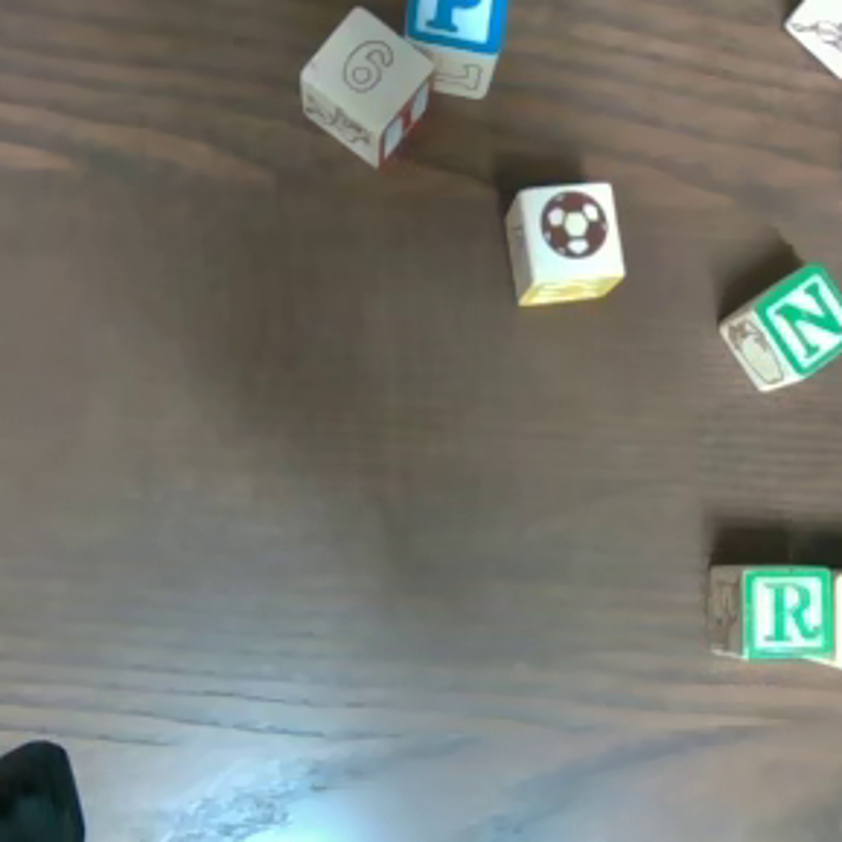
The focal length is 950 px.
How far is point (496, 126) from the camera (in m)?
0.325
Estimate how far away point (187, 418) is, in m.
0.302
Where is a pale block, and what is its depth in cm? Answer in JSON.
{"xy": [560, 219], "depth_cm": 29.4}
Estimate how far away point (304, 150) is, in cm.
31.4
